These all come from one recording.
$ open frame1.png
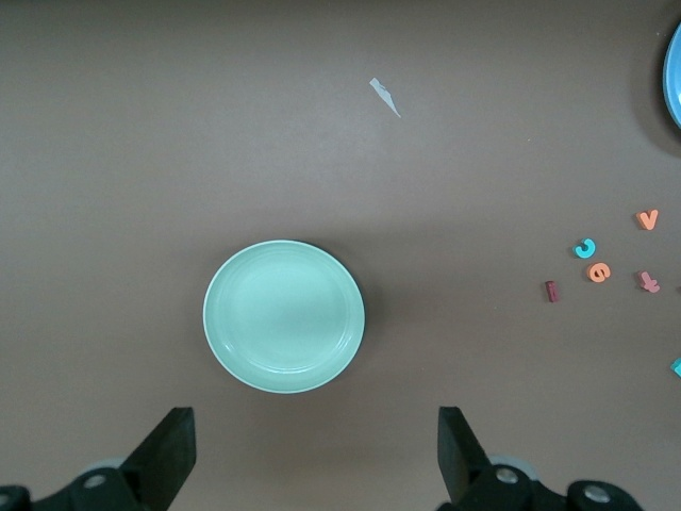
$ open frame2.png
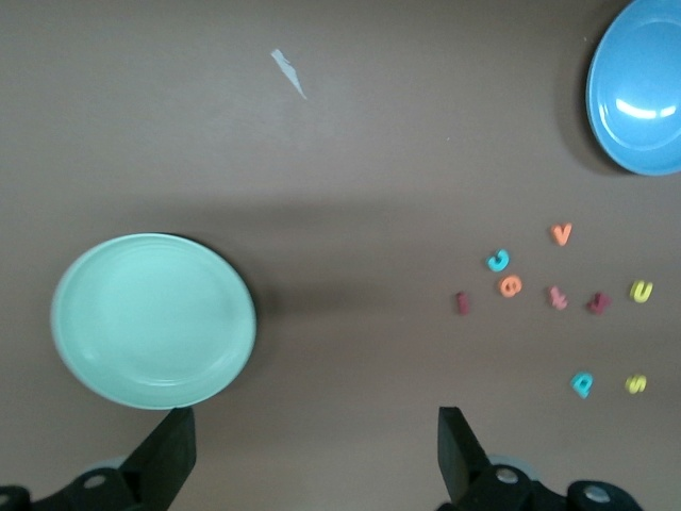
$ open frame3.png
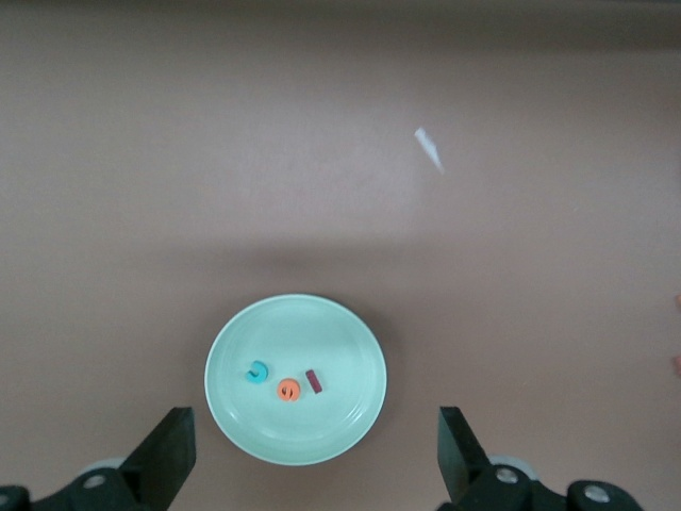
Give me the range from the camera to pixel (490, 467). Around 11.0 cm.
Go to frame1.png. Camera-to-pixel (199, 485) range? The camera is 57.4 cm from pixel (199, 485).
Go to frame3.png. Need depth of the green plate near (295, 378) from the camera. It's about 46.8 cm away.
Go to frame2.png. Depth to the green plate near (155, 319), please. About 44.6 cm.
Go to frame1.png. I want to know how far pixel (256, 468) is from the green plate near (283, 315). Straight line: 22.9 cm.
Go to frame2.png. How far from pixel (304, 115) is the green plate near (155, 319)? It's about 27.0 cm.
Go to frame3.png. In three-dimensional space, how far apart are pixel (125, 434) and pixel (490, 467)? I get 48.8 cm.
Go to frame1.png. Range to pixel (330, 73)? The depth is 47.7 cm.
